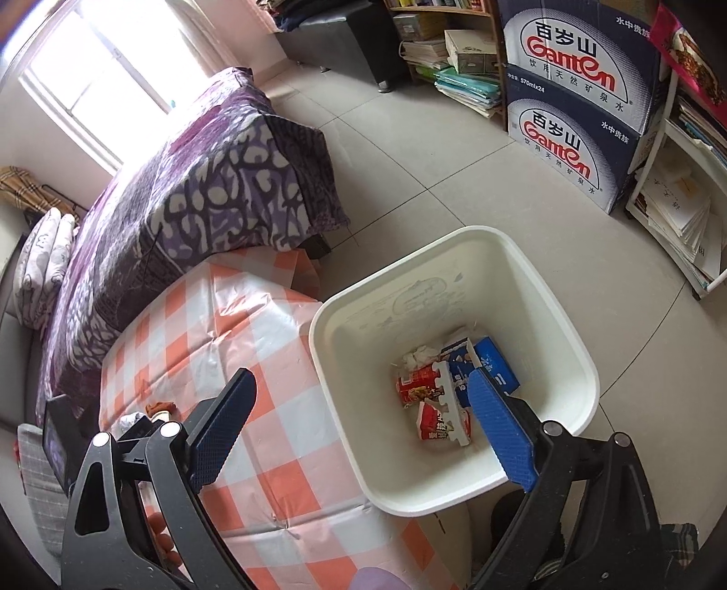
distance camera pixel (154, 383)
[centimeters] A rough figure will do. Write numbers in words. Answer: thirty-three centimetres
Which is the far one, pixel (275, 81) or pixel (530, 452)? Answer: pixel (275, 81)
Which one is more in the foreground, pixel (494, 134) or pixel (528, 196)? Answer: pixel (528, 196)
